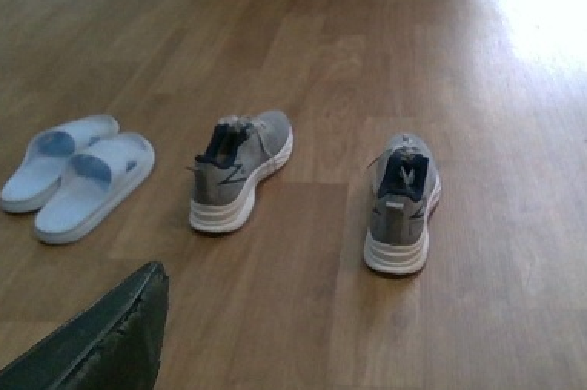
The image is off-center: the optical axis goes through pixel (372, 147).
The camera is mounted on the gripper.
What translation vector, in inches, points from the camera to the pale slide sandal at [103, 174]? Axes: x right, y up, z backward.

-15.7, -1.6, -35.6

Give the position of the grey shoe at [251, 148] in the camera frame (x right, y up, z backward), in inches.

-6.9, -0.1, -34.9

